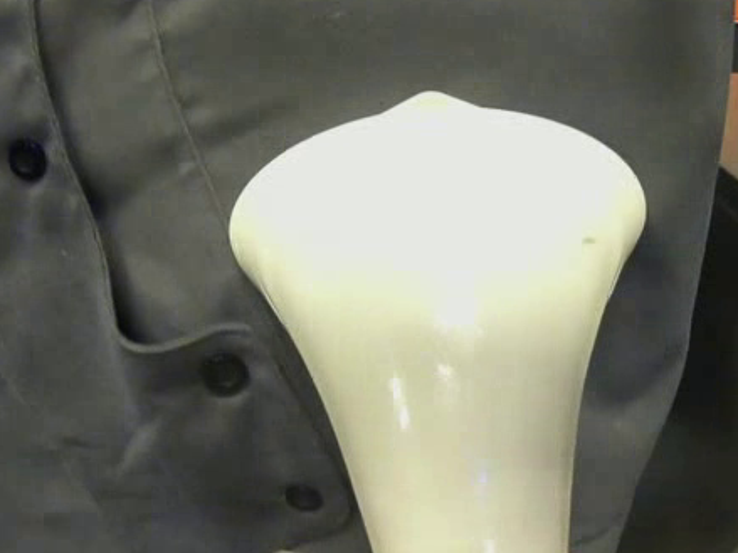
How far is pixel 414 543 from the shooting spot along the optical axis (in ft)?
0.326

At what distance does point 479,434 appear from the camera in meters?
0.104

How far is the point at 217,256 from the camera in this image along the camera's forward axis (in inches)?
6.51

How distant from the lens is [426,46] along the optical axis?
5.62 inches

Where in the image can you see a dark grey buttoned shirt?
[340,12]

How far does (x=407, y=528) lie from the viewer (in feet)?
0.333

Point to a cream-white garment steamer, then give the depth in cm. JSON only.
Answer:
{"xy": [449, 399], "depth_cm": 10.8}

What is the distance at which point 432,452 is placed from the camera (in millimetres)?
105

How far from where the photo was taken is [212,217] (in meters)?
0.162

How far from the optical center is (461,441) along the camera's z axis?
4.10 inches
